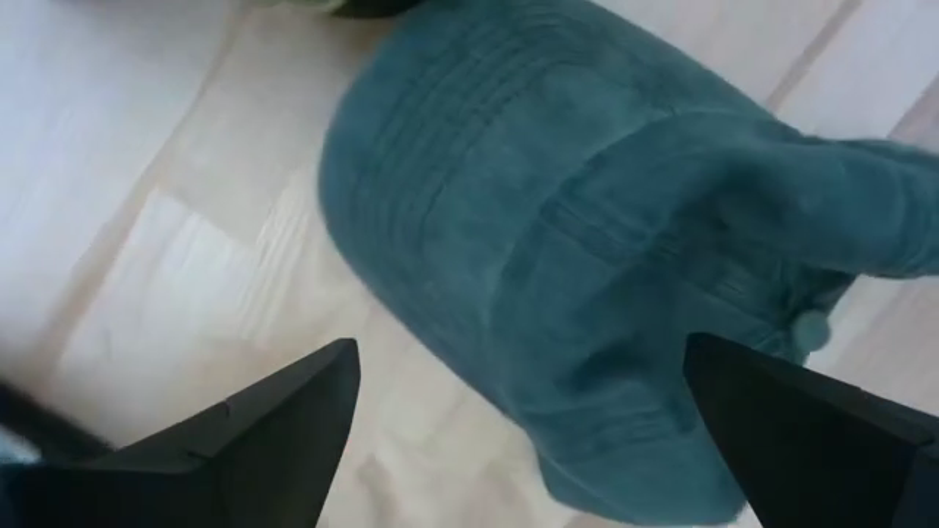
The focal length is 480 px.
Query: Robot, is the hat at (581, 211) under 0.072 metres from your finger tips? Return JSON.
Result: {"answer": true}
